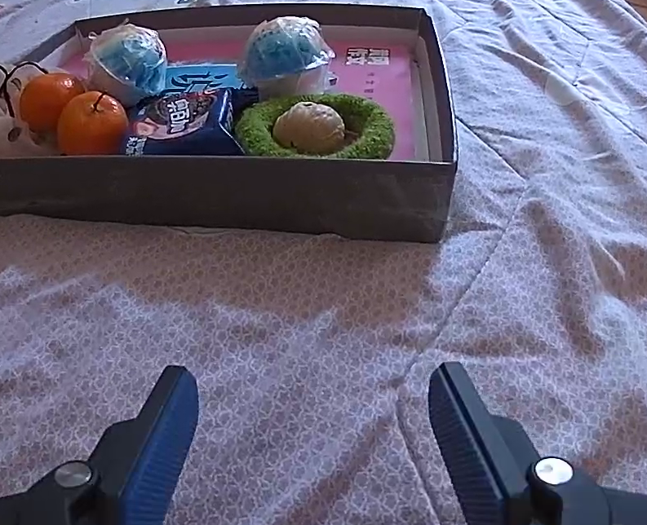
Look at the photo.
Operator: Estimate the distance from the camera to pixel [466, 362].
Robot: 6.3 inches
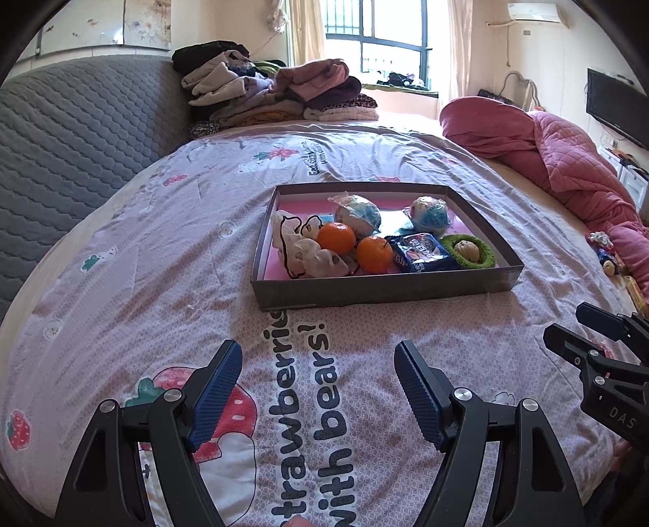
Operator: Estimate the distance from the camera to pixel [304, 367].
Robot: 7.3 inches
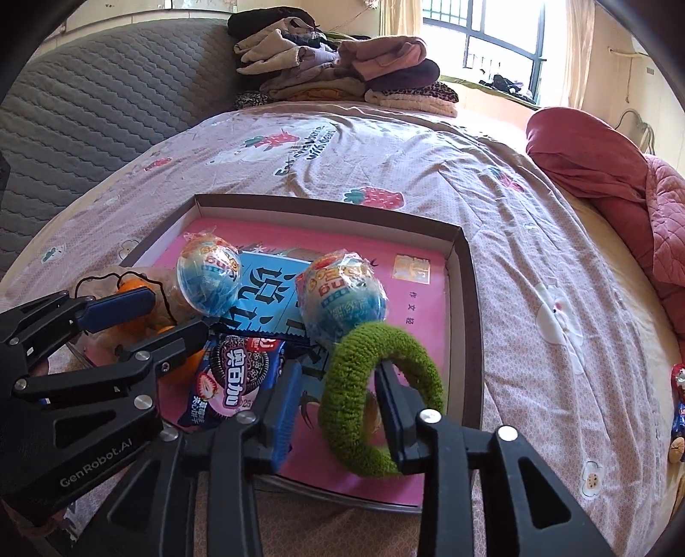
Operator: Estimate the distance from the camera to pixel [425, 418].
Robot: 2.9 inches
